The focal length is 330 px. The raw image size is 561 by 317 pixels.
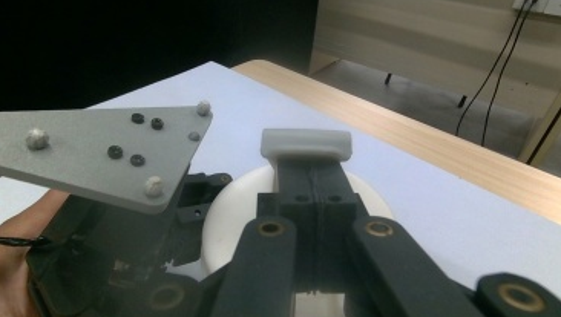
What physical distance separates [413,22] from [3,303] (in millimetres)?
1450

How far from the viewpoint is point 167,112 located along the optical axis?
0.427 feet

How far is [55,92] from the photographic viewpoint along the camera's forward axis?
664mm

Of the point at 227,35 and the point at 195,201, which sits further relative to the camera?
the point at 227,35

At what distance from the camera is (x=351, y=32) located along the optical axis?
1.470 meters

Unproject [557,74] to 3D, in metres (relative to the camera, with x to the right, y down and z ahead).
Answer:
(0.922, -0.281, 1.118)

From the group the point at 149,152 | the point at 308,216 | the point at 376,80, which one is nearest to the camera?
the point at 308,216

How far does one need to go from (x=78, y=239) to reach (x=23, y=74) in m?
0.658

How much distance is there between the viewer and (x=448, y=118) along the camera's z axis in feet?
5.168

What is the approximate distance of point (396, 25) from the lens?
1.337m

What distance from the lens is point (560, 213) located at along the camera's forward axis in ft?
1.048

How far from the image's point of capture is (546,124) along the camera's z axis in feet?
3.942

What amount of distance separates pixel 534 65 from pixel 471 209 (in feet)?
3.788

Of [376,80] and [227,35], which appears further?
[376,80]

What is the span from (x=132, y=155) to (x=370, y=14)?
4.822ft

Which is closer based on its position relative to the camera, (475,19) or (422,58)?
(475,19)

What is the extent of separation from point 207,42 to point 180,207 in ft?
2.720

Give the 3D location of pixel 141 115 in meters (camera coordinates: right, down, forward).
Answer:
(-0.050, -0.016, 0.120)

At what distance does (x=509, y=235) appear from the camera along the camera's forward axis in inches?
10.68

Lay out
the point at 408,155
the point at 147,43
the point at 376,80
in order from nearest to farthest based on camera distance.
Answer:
the point at 408,155 → the point at 147,43 → the point at 376,80

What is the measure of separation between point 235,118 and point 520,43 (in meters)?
1.180

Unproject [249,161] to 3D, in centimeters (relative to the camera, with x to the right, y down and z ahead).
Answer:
(-3.2, 0.3, 34.0)

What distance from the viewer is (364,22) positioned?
1412 millimetres
